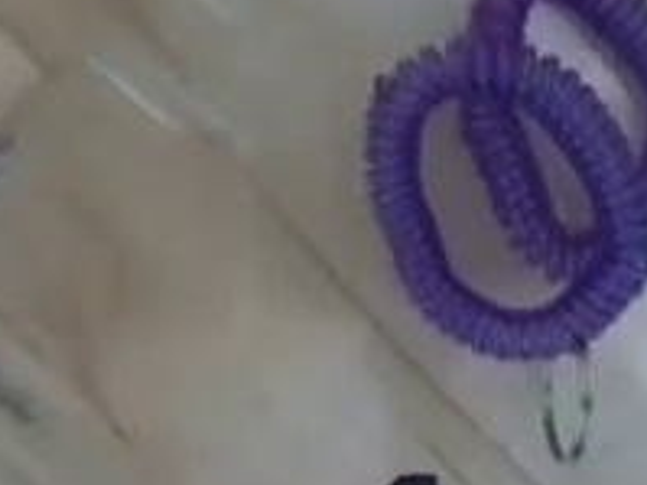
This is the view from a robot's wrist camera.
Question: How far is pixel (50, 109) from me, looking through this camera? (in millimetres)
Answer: 193 millimetres

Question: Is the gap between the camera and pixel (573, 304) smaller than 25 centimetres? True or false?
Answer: true

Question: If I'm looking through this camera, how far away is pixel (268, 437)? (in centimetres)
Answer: 20.1 centimetres

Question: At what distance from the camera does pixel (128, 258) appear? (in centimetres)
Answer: 19.6 centimetres

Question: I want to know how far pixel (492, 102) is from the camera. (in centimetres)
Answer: 17.5 centimetres

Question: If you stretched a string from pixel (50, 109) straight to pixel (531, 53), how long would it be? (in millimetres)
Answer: 84 millimetres

